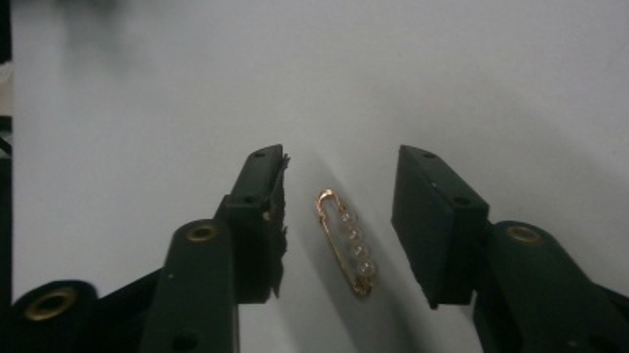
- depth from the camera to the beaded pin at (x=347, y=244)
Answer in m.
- ~0.122 m
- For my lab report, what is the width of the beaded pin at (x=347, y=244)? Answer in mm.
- ~12 mm
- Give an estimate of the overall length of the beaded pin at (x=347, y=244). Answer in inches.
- ~1.6 in
